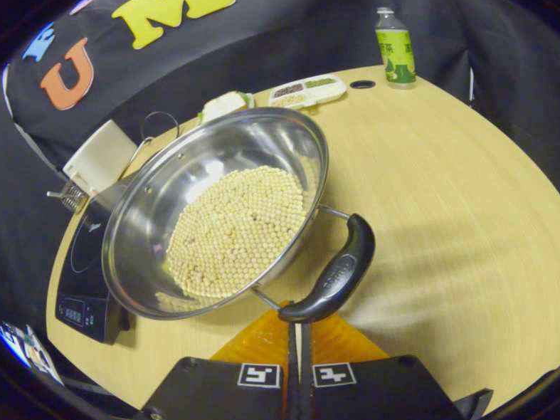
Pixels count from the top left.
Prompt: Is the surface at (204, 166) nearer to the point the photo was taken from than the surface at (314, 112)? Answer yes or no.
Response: yes

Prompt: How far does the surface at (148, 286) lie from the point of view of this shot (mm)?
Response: ~202mm

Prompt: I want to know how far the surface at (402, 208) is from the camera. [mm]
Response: ~190mm

